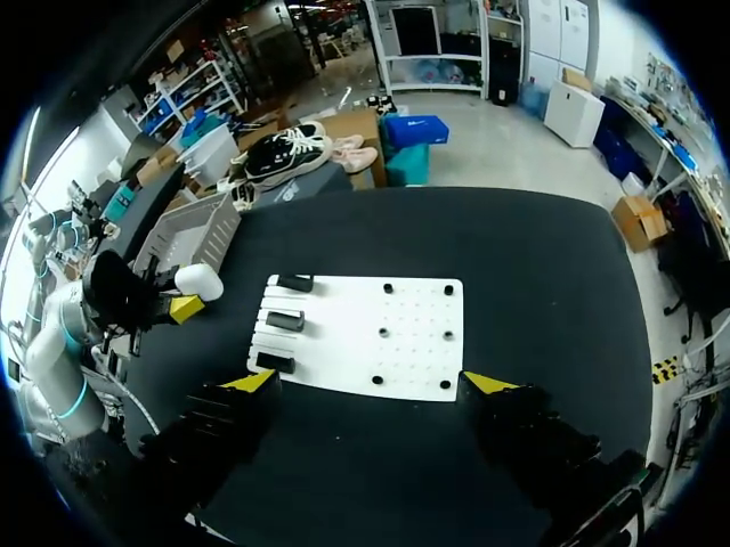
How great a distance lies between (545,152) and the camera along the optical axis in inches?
56.81

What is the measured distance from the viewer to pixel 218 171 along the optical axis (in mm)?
1321

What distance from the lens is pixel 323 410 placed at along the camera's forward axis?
0.277 meters

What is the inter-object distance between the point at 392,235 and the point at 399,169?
0.890 m

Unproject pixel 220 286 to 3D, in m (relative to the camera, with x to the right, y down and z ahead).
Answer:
(-0.158, 0.000, 0.219)

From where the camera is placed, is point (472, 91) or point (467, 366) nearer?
point (467, 366)

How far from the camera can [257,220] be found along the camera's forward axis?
0.468m

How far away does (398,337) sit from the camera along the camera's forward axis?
29.4 cm

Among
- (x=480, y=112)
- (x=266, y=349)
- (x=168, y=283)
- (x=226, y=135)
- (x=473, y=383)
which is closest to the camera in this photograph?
(x=473, y=383)

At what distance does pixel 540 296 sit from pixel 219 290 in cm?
40.5

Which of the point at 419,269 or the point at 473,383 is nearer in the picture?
the point at 473,383

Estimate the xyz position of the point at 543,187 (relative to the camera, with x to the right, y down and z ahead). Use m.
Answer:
(1.242, -0.709, 1.289)

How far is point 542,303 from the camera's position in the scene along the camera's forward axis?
27.6 centimetres

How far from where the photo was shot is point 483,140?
5.228 ft

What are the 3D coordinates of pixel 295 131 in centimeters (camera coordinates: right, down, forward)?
(-25.2, -52.6, 66.9)

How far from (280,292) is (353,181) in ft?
2.091

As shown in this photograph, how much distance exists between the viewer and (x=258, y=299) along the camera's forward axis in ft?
1.225

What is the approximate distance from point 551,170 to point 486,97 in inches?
57.68

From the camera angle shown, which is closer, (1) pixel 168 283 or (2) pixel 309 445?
(1) pixel 168 283

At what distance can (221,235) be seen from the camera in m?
0.427

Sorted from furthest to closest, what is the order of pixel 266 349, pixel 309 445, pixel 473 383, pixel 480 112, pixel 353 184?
pixel 480 112 > pixel 353 184 > pixel 266 349 > pixel 309 445 > pixel 473 383

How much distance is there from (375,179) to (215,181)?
1166 millimetres

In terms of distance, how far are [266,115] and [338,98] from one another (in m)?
1.044
